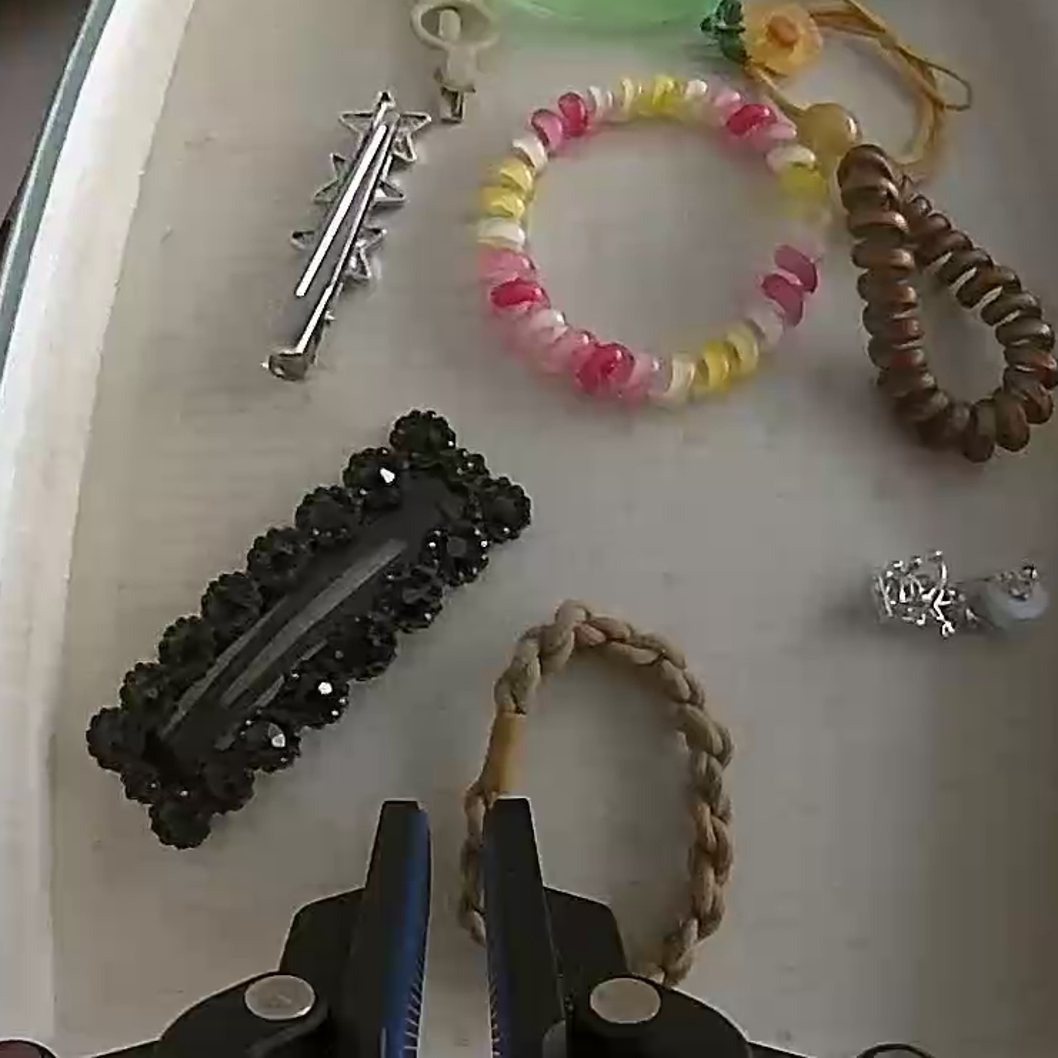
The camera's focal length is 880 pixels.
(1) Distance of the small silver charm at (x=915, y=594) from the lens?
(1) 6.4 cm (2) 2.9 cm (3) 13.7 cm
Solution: (3) 13.7 cm
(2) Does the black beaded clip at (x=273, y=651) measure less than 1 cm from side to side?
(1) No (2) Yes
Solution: (1) No
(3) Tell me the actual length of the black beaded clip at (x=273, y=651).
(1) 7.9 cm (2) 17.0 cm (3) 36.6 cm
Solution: (1) 7.9 cm
